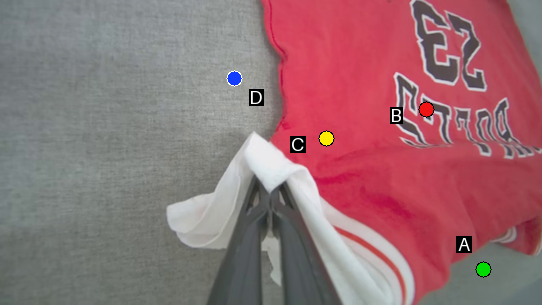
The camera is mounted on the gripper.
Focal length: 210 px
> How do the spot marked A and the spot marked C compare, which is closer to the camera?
spot marked C
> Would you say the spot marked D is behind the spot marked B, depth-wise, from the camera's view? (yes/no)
no
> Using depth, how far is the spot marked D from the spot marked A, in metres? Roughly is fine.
0.23
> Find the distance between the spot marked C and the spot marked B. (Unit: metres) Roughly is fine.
0.09
